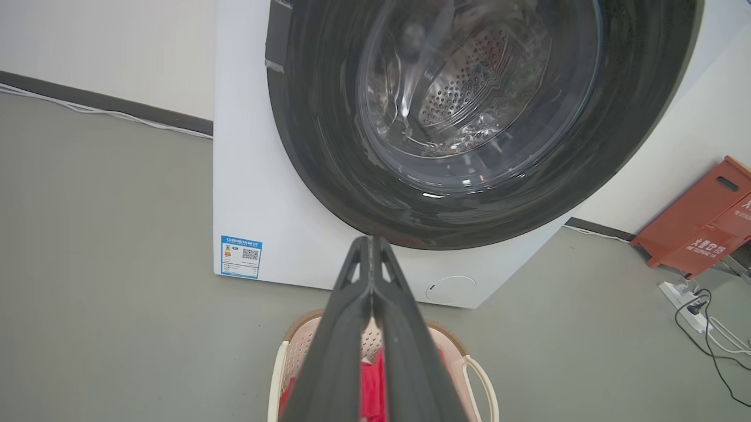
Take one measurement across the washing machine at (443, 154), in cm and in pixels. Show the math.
Actual span: about 57.1 cm
Edge pixels: (213, 154), (633, 154)
Apparent span = 633 - 213 = 420 px
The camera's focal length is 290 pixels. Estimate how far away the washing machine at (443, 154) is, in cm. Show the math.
Distance = focal length * actual span / apparent span = 290 * 57.1 / 420 = 39.4 cm
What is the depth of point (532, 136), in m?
0.411
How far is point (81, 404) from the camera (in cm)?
35.5
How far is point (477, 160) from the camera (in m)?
0.432
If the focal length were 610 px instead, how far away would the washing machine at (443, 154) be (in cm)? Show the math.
Distance = focal length * actual span / apparent span = 610 * 57.1 / 420 = 82.9 cm
